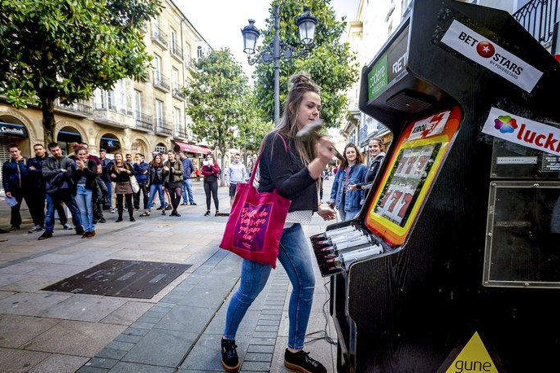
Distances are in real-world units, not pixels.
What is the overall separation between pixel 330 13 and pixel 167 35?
1921 cm

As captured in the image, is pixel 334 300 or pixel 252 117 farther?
pixel 252 117

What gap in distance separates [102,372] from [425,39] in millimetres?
2745

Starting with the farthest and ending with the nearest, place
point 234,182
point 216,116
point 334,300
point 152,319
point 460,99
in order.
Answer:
point 216,116 > point 234,182 > point 152,319 > point 334,300 > point 460,99

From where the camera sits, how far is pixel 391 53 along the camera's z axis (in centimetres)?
152

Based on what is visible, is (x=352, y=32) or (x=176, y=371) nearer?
(x=176, y=371)

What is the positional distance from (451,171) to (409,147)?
2.10 feet

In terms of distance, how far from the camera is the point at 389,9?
54.6 feet

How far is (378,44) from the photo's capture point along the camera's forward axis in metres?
19.8

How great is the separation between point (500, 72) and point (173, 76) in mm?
30184

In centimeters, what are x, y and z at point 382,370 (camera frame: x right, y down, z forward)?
(44, 78, 125)

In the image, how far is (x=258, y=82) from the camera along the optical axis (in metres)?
12.6

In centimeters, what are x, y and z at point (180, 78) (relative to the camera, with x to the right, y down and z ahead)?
(-955, -1029, 2874)

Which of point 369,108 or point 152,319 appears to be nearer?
point 369,108

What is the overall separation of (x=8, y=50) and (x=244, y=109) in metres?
18.7

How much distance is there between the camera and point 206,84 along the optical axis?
76.9 ft

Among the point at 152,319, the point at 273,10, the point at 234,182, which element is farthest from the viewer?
the point at 273,10

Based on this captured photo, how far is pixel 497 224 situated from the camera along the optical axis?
1227 mm

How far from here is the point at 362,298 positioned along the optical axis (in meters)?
1.24

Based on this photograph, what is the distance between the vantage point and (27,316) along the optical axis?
9.22 ft

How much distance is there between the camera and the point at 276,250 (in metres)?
1.82

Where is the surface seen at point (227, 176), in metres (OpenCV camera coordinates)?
(-1.73, -0.33, 9.82)

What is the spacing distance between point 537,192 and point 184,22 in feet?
109
